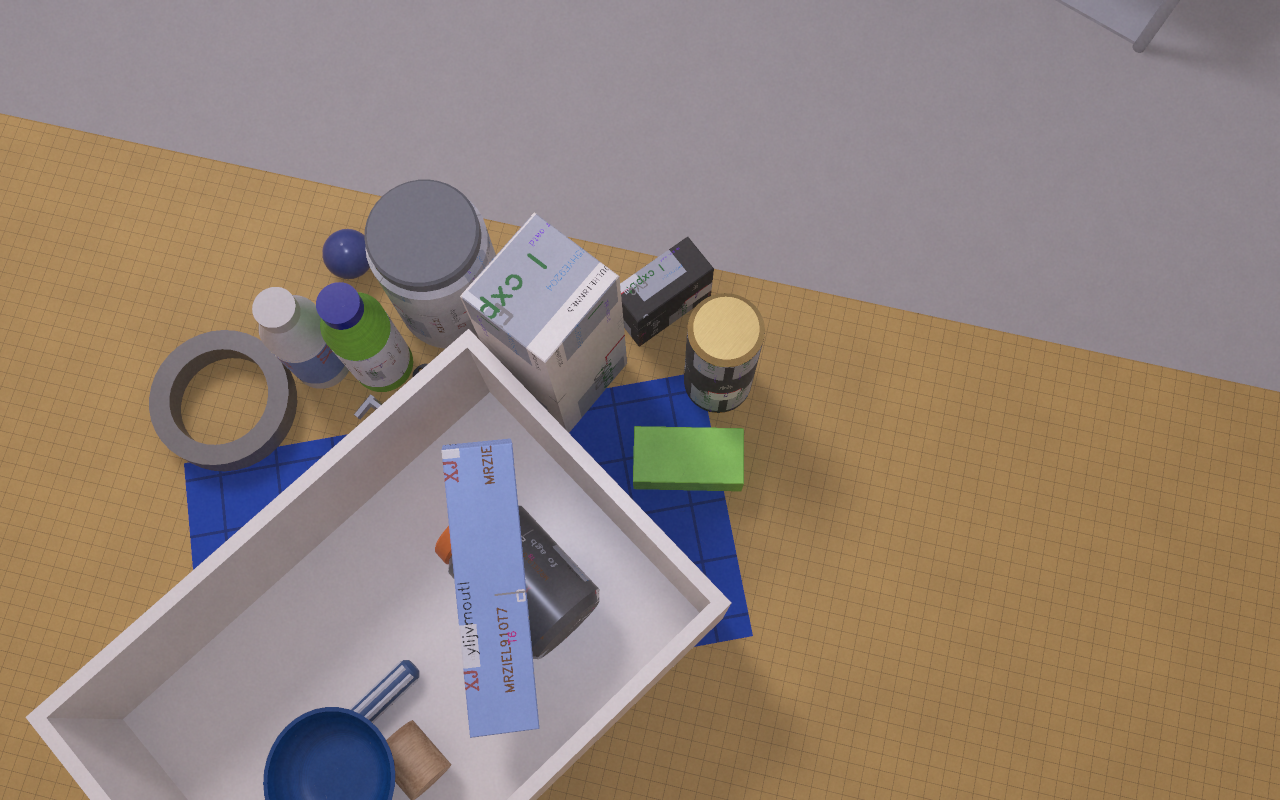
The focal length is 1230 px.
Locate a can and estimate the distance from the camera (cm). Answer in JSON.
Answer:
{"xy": [722, 351], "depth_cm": 83.4}

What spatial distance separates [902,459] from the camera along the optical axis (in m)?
0.950

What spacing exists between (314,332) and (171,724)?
307mm

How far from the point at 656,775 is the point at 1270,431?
0.538 meters

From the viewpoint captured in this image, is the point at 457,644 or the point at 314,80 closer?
the point at 457,644

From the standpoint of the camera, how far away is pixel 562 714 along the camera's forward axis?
0.901 meters

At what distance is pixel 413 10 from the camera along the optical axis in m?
2.021

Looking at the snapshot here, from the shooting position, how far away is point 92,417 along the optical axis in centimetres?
96.9

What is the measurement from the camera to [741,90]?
6.476 ft

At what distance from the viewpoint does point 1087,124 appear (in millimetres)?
1949

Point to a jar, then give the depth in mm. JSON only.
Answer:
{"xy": [428, 256], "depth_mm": 849}

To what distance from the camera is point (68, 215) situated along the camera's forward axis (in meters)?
1.014

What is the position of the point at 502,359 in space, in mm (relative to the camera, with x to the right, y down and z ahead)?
(-97, -29, 874)

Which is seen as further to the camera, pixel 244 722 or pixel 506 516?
pixel 244 722

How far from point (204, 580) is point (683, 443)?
13.76 inches

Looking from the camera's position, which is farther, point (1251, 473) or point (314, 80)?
point (314, 80)

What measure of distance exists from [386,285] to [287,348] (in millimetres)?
87

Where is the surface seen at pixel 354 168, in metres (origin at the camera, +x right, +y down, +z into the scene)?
(-0.451, -0.366, 1.949)

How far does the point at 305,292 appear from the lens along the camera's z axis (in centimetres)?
99.3
